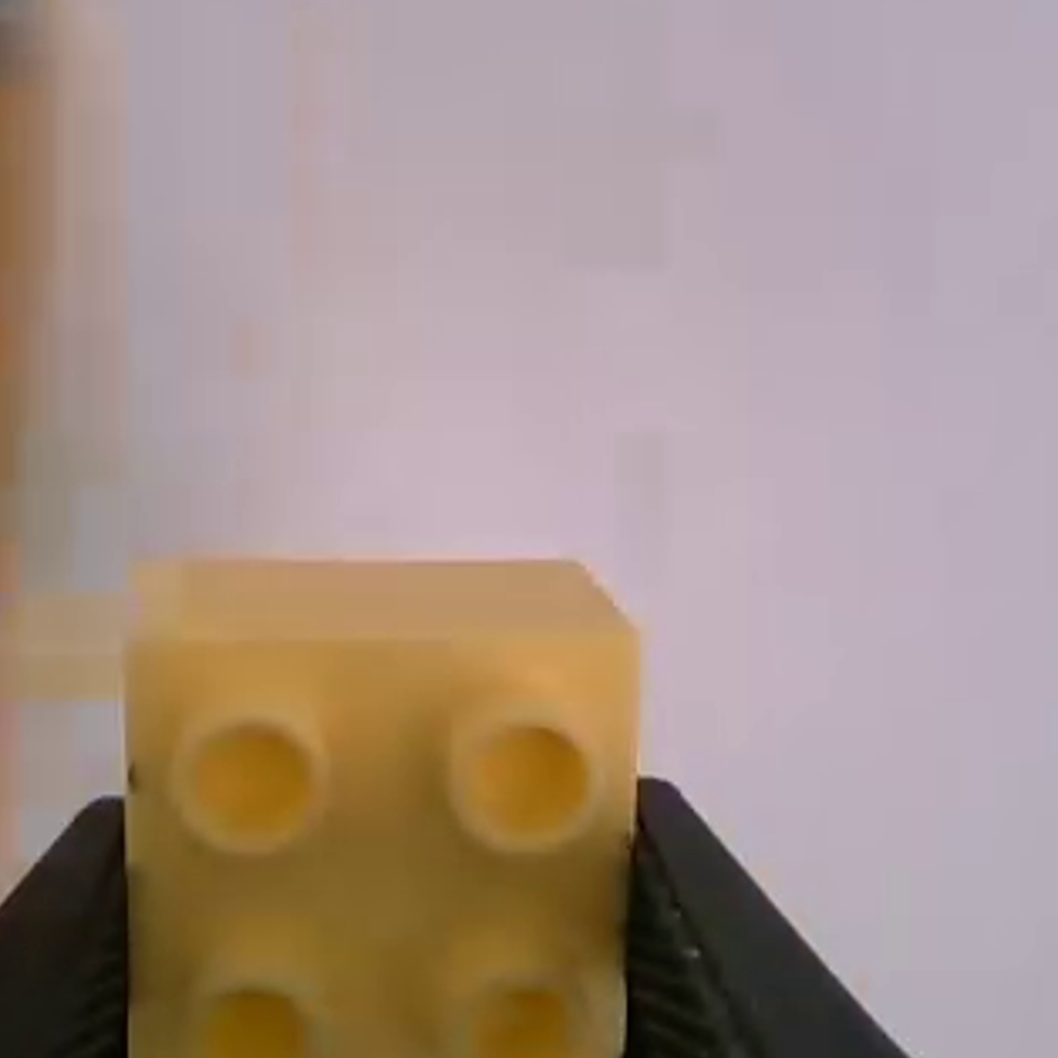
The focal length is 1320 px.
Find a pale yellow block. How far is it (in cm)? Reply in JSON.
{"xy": [385, 749], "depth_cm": 8.0}
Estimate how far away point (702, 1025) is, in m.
0.066
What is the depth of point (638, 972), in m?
0.079
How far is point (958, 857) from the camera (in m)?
0.232
